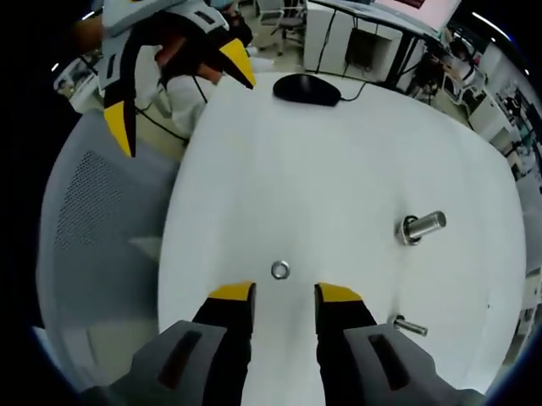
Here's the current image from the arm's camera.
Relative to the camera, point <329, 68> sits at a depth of 132.9 cm.
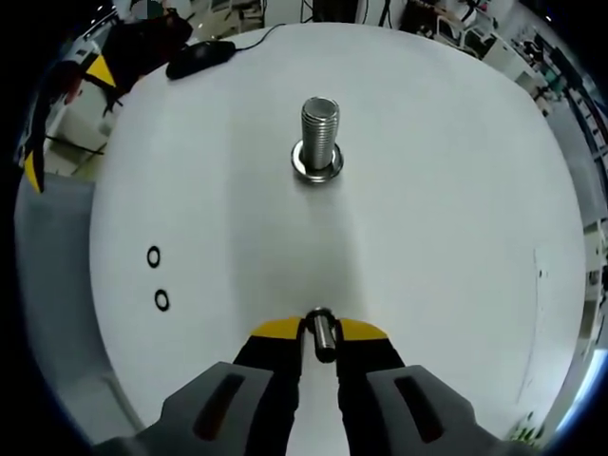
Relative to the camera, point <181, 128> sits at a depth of 15.8 cm.
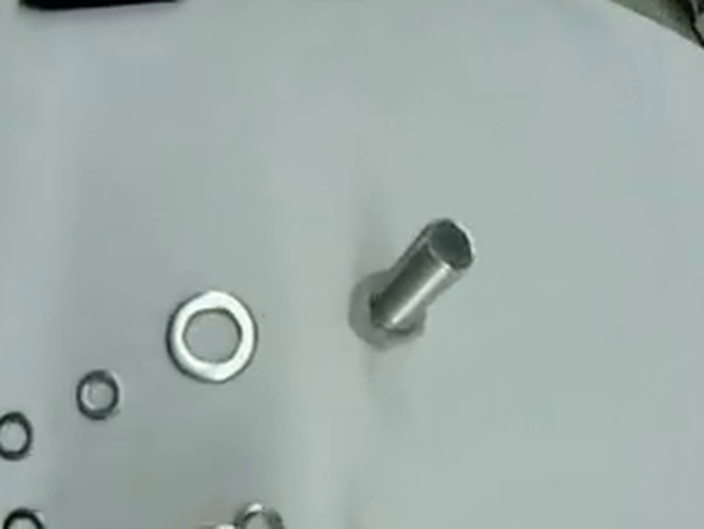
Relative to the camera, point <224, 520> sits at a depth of 16.6 cm.
